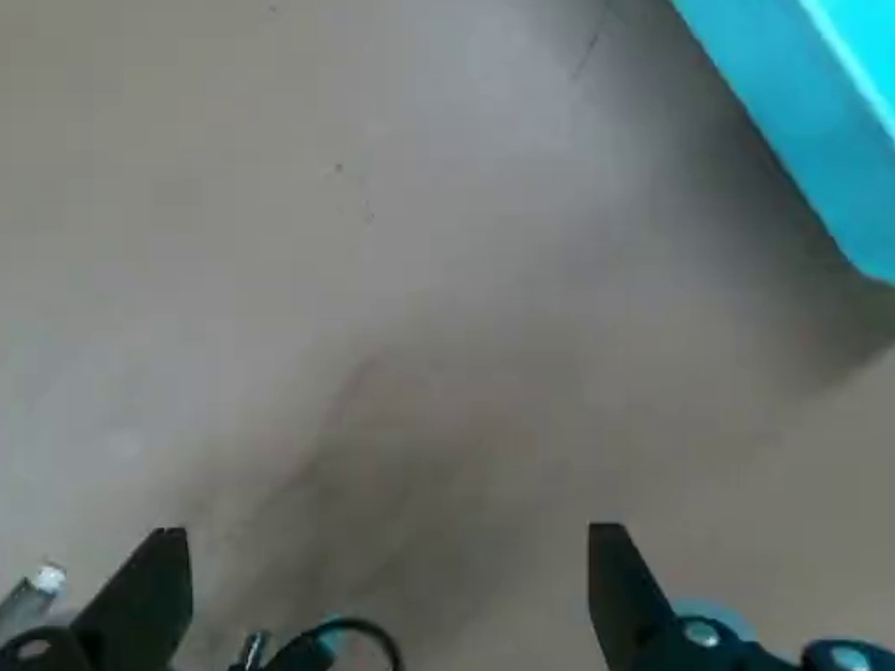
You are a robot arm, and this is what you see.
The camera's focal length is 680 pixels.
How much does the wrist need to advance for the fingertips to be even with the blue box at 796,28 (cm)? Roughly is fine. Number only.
8

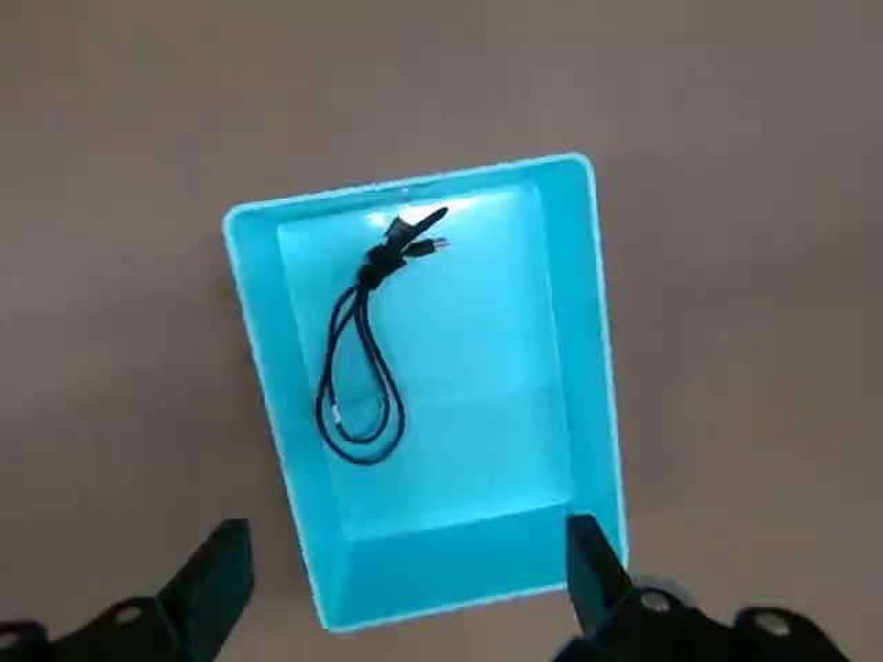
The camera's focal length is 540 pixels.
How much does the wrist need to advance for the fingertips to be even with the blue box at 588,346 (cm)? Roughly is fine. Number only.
26

